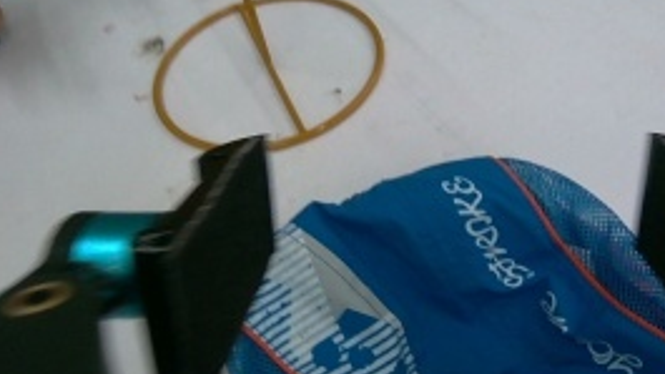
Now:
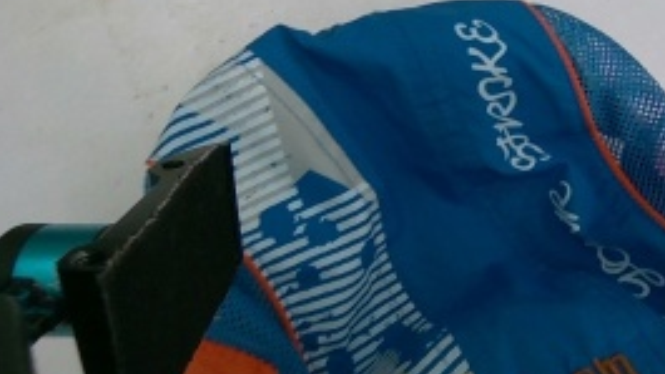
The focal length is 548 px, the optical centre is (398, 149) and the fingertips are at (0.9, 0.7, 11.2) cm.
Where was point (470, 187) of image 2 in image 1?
[475, 306]
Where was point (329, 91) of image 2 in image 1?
[355, 245]
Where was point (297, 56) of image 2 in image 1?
[328, 223]
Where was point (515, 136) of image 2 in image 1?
[503, 261]
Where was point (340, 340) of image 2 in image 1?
out of view
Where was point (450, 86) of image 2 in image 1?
[444, 229]
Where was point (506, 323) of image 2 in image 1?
out of view
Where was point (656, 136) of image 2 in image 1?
[611, 243]
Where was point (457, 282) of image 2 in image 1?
out of view
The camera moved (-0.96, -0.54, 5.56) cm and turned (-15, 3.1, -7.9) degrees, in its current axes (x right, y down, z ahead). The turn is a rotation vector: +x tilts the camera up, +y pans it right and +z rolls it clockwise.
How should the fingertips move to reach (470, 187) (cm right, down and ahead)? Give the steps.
Same point in image 1: (475, 306)
Lens distortion: small
Corrected for the turn = (475, 306) rotated by (15, -3.1, 7.9) degrees = (431, 165)
Shift in x = 431 − 470 = -39 px
Pixels from centre = 431 − 398 = 33 px
Depth = (focal length × move right − pixels from centre × move ahead) ÷ shift = (548 × (-0.96) − 33 × 5.56) ÷ (-39) = (-526.08 − 183.48) ÷ (-39) = -709.56 ÷ (-39) = 18.2 cm
Right of the camera = (x − centre x) × depth ÷ focal length = (470 − 398) × 18.2 ÷ 548 = 2.4 cm
Down from the camera = (y − centre y) × depth ÷ focal length = (187 − 149) × 18.2 ÷ 548 = 1.3 cm
From the fingertips = (right, down, depth) − fingertips = (2.4, 1.3, 18.2) − (0.9, 0.7, 11.2) = (1.5, 0.6, 7.0) cm
Between the fingers? no
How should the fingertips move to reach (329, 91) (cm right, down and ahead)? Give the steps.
Same point in image 1: (355, 245)
Lens distortion: small
Corrected for the turn = (355, 245) rotated by (15, -3.1, 7.9) degrees = (323, 92)
Shift in x = 323 − 329 = -6 px, too small to triangulate
Estimated depth ≈ 17.4 cm
Right of the camera = (x − centre x) × depth ÷ focal length = (329 − 398) × 17.4 ÷ 548 = -2.2 cm
Down from the camera = (y − centre y) × depth ÷ focal length = (91 − 149) × 17.4 ÷ 548 = -1.8 cm
From the fingertips = (right, down, depth) − fingertips = (-2.2, -1.8, 17.4) − (0.9, 0.7, 11.2) = (-3.1, -2.5, 6.2) cm
Between the fingers? no
